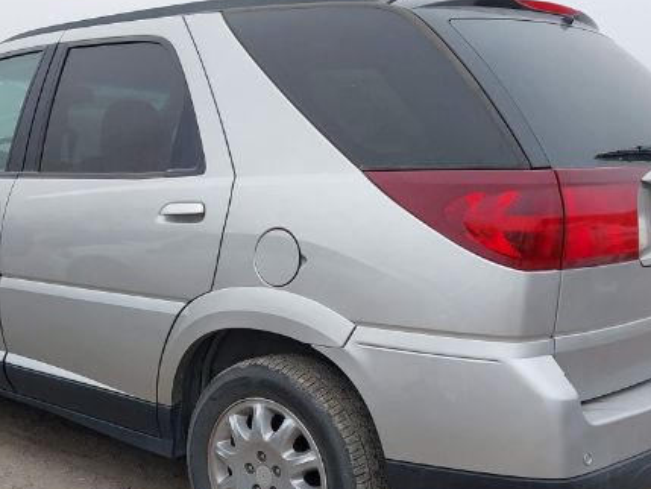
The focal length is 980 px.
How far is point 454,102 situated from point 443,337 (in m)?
0.67

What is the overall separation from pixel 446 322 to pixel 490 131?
0.54 m

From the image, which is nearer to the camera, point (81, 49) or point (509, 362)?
point (509, 362)

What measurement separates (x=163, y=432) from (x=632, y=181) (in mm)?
1757

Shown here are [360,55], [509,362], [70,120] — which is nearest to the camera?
[509,362]

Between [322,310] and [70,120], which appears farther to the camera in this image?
[70,120]

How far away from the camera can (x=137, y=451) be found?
4372mm

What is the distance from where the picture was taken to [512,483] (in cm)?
269

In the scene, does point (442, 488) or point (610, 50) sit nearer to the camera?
point (442, 488)

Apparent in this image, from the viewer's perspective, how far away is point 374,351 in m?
2.82

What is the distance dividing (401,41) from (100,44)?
53.5 inches

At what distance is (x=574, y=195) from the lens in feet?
9.00

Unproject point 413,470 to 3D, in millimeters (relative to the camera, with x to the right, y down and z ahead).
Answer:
(252, 646, 2815)

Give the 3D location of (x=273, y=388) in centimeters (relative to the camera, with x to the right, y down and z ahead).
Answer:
(-16, 44, 303)

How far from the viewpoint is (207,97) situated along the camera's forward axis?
3.38 m

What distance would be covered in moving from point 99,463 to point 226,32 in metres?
1.96

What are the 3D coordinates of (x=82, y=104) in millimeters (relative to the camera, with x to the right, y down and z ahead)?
(-946, -547, 3829)

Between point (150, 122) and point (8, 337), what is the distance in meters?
1.12

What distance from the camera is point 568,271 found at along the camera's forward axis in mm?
2730

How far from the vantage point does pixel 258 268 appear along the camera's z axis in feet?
10.0

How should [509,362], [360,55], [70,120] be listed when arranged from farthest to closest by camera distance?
1. [70,120]
2. [360,55]
3. [509,362]

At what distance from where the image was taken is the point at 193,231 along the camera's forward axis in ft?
10.6

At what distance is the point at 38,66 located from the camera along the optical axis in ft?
13.2
